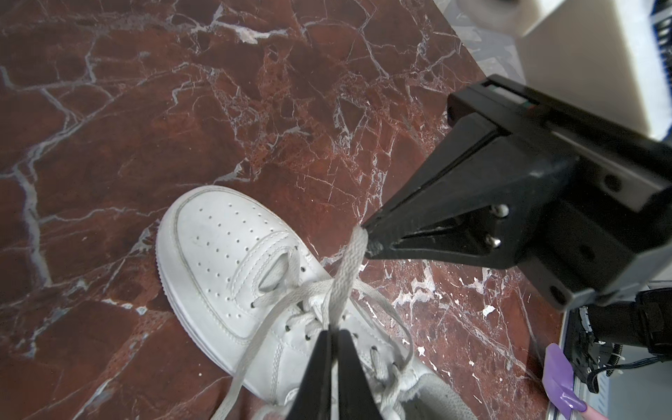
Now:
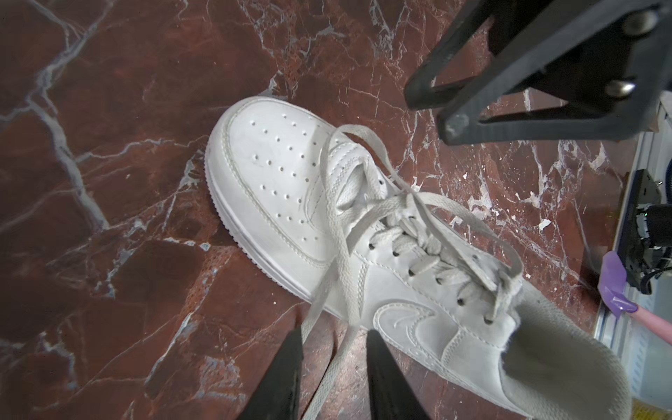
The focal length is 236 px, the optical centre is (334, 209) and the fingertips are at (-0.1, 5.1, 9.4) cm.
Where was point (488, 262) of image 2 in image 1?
[386, 354]
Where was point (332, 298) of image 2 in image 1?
[250, 375]
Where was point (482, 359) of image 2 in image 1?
out of view
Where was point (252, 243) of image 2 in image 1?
[183, 313]
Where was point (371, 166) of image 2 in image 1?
[295, 255]
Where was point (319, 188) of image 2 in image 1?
[247, 271]
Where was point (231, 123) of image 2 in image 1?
[181, 207]
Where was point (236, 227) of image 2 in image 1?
[171, 296]
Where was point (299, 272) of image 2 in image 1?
[222, 346]
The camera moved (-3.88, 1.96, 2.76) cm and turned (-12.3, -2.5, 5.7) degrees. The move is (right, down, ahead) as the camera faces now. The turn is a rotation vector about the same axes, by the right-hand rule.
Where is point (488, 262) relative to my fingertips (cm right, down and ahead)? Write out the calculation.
Same point in image 1: (386, 354)
Lens distortion: small
Without the rotation = (386, 354) rotated by (12.3, 2.5, -5.7) degrees = (402, 287)
Disparity in x = 402 - 488 = -86 px
Pixels from centre = 402 - 334 = 68 px
Depth = (focal length · move right - pixels from centre · move ahead) / disparity = (236 · (-3.88) - 68 · 2.76) / (-86) = (-915.68 - 187.68) / (-86) = -1103.36 / (-86) = 12.8 cm
Right of the camera ≈ 8.3 cm
Down from the camera ≈ 2.7 cm
Offset = (right, down, depth) - fingertips = (8.3, 2.7, 12.8) - (-0.1, 5.1, 9.4) = (8.4, -2.4, 3.4) cm
Between the fingers? no
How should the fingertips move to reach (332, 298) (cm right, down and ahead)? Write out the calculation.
Same point in image 1: (250, 375)
Lens distortion: small
Without the rotation = (250, 375) rotated by (12.3, 2.5, -5.7) degrees = (283, 313)
Disparity in x = 283 - 332 = -49 px
Pixels from centre = 283 - 334 = -51 px
Depth = (focal length · move right - pixels from centre · move ahead) / disparity = (236 · (-3.88) - (-51) · 2.76) / (-49) = (-915.68 - (-140.76)) / (-49) = -774.92 / (-49) = 15.8 cm
Right of the camera ≈ -0.2 cm
Down from the camera ≈ 5.6 cm
Offset = (right, down, depth) - fingertips = (-0.2, 5.6, 15.8) - (-0.1, 5.1, 9.4) = (-0.1, 0.5, 6.4) cm
Between the fingers? no
